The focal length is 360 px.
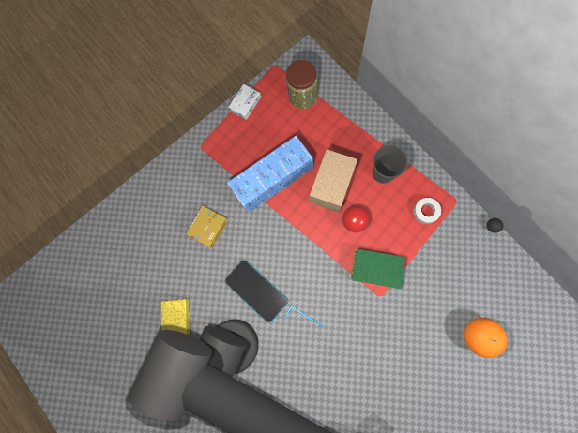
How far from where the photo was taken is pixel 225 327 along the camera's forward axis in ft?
2.61

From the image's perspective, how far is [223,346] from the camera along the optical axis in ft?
2.08

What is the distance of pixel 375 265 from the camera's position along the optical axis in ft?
2.59

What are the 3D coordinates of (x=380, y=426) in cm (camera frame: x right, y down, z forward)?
(19.8, 45.2, 76.7)

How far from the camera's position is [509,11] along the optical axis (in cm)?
72.0

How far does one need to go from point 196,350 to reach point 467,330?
556 millimetres

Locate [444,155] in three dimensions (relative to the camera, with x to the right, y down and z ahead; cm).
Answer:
(58.9, -23.4, 132.7)

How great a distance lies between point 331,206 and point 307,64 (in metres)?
0.33

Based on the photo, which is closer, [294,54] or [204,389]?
[204,389]

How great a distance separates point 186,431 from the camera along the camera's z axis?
31.53 inches

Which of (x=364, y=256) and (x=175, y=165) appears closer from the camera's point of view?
(x=364, y=256)

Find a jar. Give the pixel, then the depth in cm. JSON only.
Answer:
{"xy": [302, 83], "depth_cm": 79.8}

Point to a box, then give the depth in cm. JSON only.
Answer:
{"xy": [271, 173], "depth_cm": 80.0}

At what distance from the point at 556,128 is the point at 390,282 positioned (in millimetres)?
546

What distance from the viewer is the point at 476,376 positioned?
2.514 feet

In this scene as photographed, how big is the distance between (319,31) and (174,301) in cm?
168.2

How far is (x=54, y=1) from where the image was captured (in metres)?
2.09

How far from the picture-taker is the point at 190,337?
0.58m

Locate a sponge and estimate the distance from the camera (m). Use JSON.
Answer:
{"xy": [176, 315], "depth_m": 0.815}

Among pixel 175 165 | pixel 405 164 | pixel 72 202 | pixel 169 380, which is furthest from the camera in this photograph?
pixel 72 202
